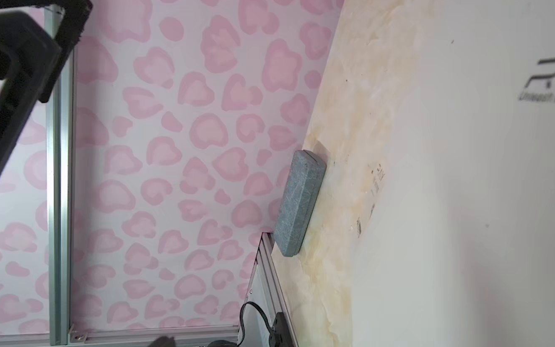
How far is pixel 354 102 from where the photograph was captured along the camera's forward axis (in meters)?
0.38

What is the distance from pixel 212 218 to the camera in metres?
0.66

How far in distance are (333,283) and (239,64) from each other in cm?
40.4

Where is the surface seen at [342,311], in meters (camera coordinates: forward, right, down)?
(0.323, 0.079, 0.154)

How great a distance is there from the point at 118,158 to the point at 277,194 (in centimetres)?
31.8

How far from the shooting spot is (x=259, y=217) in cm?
67.8

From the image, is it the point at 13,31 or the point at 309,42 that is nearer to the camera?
the point at 13,31

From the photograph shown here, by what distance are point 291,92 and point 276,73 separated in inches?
1.77

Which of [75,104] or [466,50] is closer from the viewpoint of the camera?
[466,50]

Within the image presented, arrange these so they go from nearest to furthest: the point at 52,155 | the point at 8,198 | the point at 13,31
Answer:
the point at 13,31, the point at 52,155, the point at 8,198

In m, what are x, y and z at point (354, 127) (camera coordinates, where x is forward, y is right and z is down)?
(0.365, 0.102, -0.056)

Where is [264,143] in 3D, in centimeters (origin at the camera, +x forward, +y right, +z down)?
(61.5, -2.4, -5.8)

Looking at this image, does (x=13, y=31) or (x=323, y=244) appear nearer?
(x=13, y=31)

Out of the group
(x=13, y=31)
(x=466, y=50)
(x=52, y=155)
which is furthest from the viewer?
(x=52, y=155)

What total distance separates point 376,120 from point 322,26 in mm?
313

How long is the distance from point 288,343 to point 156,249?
0.37 m

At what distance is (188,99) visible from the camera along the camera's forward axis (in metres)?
0.56

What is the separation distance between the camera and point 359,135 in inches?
13.70

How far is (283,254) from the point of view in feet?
1.52

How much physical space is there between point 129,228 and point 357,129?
513 mm

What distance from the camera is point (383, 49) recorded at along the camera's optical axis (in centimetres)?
33.0

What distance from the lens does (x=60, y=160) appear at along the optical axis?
0.52 metres

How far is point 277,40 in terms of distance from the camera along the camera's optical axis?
1.801ft
